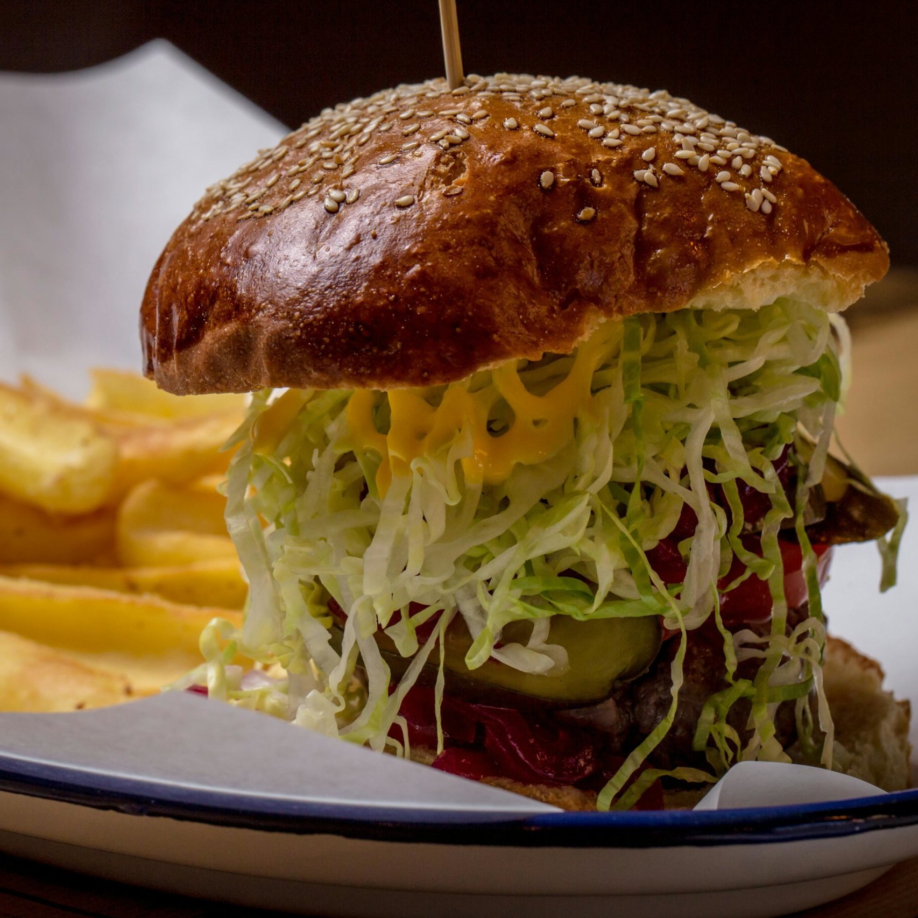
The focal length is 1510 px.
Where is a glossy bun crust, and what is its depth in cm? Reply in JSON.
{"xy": [487, 234], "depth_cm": 20.3}
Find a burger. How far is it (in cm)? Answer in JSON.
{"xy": [538, 437], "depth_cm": 21.3}
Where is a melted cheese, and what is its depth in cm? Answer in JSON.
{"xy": [474, 413], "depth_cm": 21.5}
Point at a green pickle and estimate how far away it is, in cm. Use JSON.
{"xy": [569, 686], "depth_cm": 22.1}
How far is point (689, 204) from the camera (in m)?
0.210
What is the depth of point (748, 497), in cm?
23.2
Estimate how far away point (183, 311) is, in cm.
22.5
